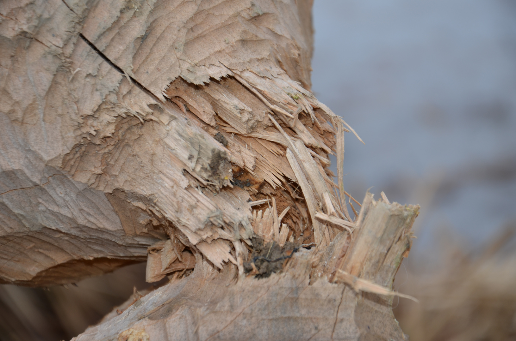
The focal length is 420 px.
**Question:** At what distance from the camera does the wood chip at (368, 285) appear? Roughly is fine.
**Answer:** Somewhere near 181 mm.

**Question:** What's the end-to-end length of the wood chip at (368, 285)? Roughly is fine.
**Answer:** It's about 38 mm long.

